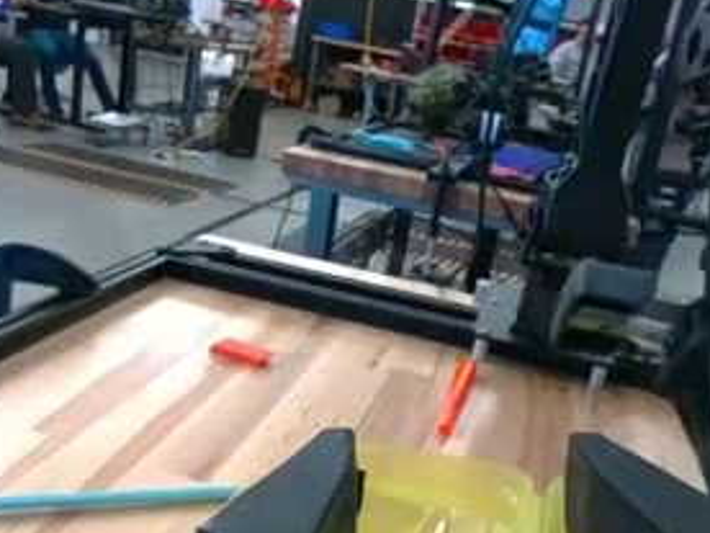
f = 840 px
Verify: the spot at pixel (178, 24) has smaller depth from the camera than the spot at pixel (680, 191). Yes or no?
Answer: no
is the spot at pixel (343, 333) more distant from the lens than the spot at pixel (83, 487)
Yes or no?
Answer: yes
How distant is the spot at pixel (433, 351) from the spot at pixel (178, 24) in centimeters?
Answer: Measured point to point, the spot at pixel (178, 24) and the spot at pixel (433, 351) are 466.4 centimetres apart.
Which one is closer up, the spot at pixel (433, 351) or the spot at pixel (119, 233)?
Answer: Depth-wise, of the spot at pixel (433, 351) and the spot at pixel (119, 233), the nearer is the spot at pixel (433, 351).
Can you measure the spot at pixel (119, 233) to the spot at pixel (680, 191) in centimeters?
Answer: Going straight from the spot at pixel (119, 233) to the spot at pixel (680, 191) covers 369.5 centimetres.
